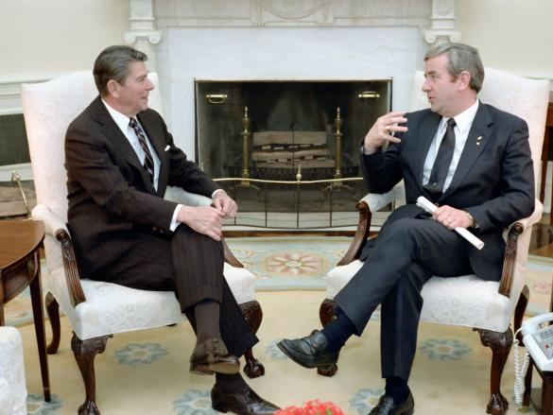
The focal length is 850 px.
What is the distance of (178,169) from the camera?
3.39 meters

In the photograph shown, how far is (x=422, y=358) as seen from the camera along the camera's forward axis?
338 centimetres

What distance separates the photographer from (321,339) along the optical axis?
9.20 ft

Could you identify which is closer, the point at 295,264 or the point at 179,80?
the point at 295,264

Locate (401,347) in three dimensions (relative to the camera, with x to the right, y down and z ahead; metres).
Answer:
(0.42, 0.47, 2.81)

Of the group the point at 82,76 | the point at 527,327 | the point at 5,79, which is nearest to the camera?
the point at 527,327

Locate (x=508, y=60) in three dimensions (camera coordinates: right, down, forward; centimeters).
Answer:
(149, -94, 542)

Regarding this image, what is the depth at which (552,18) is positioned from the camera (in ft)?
17.2

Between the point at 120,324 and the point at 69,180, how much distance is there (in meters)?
0.59

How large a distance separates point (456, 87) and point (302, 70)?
8.22ft

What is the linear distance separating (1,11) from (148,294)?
124 inches

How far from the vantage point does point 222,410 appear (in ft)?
9.72

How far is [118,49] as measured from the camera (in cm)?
307

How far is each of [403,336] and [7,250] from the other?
132 centimetres

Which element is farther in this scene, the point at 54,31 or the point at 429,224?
the point at 54,31

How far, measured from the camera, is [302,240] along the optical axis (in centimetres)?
475

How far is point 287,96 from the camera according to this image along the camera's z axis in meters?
5.69

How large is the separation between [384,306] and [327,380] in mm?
477

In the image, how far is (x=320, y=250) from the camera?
15.1 ft

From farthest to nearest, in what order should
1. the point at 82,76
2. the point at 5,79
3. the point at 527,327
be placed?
1. the point at 5,79
2. the point at 82,76
3. the point at 527,327

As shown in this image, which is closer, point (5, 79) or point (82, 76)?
point (82, 76)

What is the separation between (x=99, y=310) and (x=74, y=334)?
0.51ft

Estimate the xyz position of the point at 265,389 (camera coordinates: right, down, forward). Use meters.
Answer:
(-0.04, 0.67, 3.12)
